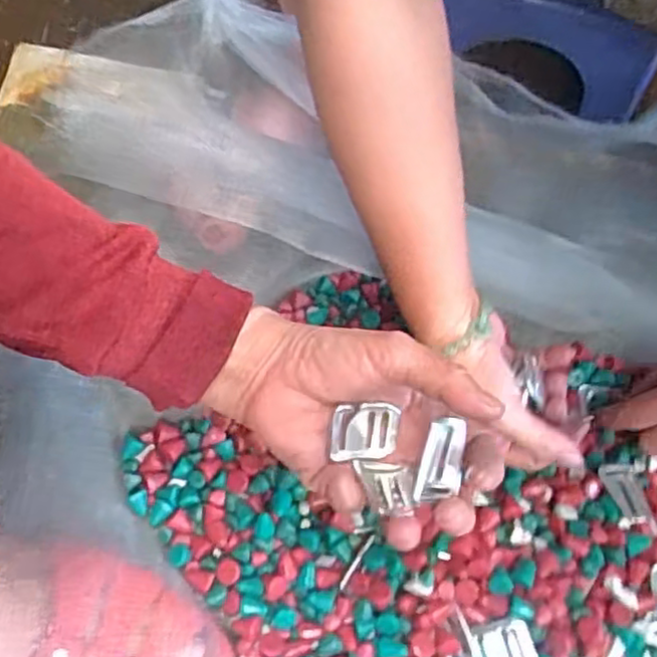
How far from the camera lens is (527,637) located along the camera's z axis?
405 millimetres

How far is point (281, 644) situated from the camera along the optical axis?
412 millimetres

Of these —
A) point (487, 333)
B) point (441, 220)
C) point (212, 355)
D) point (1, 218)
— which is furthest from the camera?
point (487, 333)

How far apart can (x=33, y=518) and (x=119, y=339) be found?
0.159m

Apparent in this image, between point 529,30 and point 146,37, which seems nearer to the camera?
point 146,37

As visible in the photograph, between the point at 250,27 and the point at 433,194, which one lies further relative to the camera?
the point at 250,27

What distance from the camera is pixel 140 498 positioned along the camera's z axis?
1.448ft

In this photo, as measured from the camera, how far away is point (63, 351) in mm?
322

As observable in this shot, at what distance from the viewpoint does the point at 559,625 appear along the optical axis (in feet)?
1.337

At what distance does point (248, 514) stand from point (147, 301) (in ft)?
0.603

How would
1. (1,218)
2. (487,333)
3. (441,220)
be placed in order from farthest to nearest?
(487,333), (441,220), (1,218)

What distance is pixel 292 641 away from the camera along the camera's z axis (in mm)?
417

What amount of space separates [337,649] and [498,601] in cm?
10.0

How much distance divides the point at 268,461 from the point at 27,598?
157 mm

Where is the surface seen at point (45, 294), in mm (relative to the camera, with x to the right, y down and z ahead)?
(-122, -15, 303)

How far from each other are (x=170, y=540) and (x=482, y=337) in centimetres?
23.0

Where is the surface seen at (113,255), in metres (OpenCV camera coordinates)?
(-0.097, -0.033, 0.314)

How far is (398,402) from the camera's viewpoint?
33.6cm

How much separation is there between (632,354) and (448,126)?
24.9cm

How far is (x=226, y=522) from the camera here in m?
0.444

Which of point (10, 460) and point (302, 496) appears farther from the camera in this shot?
point (302, 496)

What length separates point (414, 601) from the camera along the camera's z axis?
1.376 feet

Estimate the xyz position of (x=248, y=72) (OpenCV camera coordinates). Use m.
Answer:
(-0.053, -0.169, 0.464)
